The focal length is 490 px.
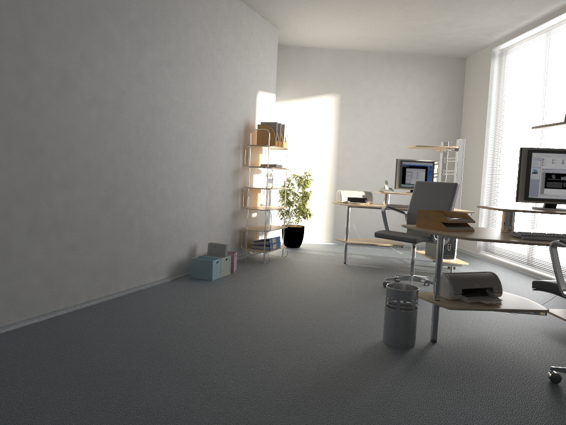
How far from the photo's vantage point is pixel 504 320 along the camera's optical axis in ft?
12.5

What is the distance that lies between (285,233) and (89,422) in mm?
5142

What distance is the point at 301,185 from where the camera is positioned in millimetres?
6977

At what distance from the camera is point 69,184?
3.46 metres

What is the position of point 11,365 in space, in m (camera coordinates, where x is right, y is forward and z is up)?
(-1.41, 2.54, -0.79)

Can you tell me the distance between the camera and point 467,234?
3.04 meters

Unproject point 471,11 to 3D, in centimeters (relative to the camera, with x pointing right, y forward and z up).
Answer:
(215, 558, 228)

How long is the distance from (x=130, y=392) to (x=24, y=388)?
1.62ft

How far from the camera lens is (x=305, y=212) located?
7.23m

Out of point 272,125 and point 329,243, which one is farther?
point 329,243

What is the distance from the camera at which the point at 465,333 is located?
3.42 metres

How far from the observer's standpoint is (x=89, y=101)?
11.7ft

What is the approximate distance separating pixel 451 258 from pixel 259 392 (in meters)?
3.92

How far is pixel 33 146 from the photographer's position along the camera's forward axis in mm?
3159

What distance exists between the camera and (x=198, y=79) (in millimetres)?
4879

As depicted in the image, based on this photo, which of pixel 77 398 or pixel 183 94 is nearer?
pixel 77 398

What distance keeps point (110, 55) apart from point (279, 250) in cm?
374

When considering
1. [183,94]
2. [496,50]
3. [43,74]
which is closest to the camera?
[43,74]

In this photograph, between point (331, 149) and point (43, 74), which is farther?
point (331, 149)

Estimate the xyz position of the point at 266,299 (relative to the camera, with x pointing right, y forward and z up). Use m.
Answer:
(-0.14, 4.13, -0.73)

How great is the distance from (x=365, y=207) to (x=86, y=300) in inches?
132

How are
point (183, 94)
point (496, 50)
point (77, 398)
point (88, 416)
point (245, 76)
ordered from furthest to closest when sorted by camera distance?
point (496, 50)
point (245, 76)
point (183, 94)
point (77, 398)
point (88, 416)

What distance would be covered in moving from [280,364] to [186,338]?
2.26ft
